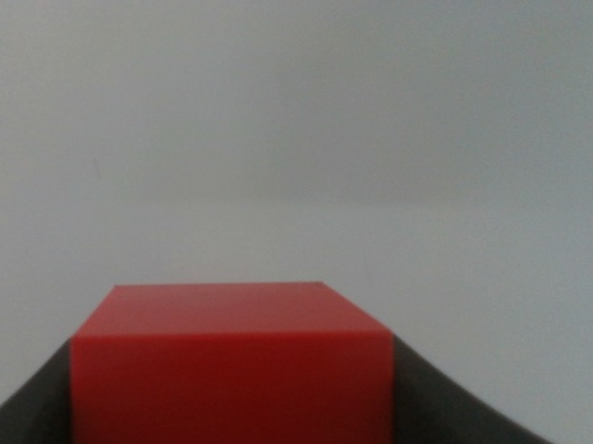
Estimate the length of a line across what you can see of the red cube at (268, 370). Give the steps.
Real size ≈ 5.4 cm
Opposite edges: (72, 370), (392, 370)
Size in pixels = 392 − 72 = 320 px
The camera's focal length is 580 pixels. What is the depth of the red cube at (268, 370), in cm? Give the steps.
Depth = focal length × real size / size in pixels = 580 × 5.4 / 320 = 9.8 cm
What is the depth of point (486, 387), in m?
0.212
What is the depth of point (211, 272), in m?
0.206
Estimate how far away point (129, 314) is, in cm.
13.1
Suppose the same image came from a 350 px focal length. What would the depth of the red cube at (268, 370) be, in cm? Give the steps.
Depth = focal length × real size / size in pixels = 350 × 5.4 / 320 = 5.9 cm
